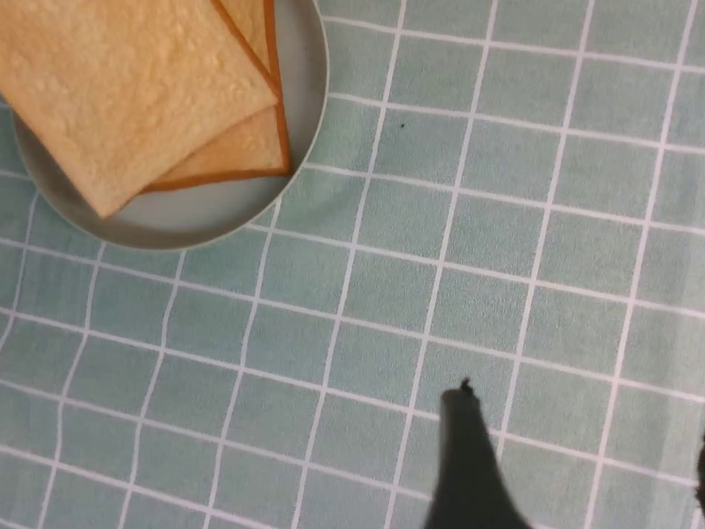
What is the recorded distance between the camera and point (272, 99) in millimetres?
343

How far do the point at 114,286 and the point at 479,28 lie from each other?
248 millimetres

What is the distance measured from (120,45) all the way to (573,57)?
0.777 ft

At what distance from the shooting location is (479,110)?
356mm

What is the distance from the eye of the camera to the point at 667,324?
33.3 cm

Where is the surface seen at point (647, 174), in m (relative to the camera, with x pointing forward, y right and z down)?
(0.341, 0.148, -0.045)

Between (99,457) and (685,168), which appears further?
(99,457)

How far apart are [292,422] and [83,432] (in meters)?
0.123

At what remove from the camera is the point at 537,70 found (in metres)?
0.354

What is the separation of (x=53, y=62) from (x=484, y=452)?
341 millimetres

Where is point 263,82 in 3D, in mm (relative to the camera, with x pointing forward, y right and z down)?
(339, -45, -92)

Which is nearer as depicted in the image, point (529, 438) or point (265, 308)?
point (529, 438)

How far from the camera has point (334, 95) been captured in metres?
0.369

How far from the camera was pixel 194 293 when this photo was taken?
1.225ft

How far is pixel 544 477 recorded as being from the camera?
0.334 meters

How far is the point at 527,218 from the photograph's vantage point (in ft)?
1.143

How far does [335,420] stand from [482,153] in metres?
0.161

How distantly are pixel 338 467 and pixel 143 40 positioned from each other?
24.7 cm

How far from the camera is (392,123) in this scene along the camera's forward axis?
0.364 m

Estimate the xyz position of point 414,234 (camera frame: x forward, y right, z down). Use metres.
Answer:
(0.357, 0.033, -0.016)
